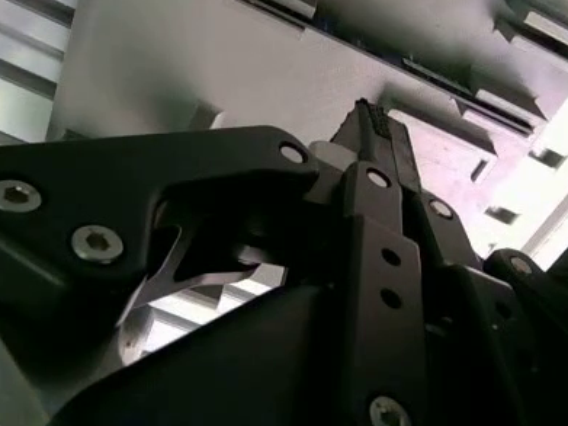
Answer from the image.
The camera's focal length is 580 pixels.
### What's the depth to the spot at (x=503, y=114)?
23.6 cm

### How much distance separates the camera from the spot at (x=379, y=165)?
13.9 cm

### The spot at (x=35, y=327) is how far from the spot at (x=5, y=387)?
0.8 cm

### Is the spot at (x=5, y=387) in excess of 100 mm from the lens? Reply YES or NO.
NO

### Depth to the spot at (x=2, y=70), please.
28.4 cm

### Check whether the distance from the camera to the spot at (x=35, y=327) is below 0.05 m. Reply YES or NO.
NO

